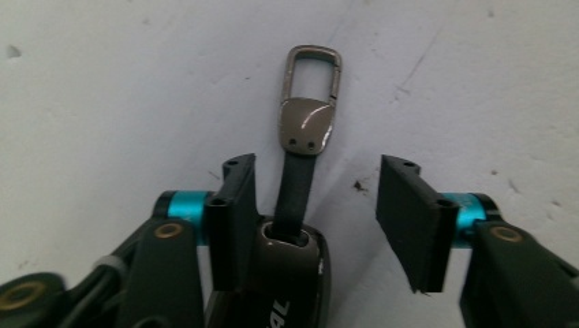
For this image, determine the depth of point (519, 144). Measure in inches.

4.5 in.

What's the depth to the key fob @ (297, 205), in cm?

10.5 cm.

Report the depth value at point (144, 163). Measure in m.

0.121 m.

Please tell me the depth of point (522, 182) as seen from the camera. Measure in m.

0.113 m.

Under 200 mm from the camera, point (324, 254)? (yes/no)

Yes.

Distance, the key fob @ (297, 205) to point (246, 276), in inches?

1.1 in.

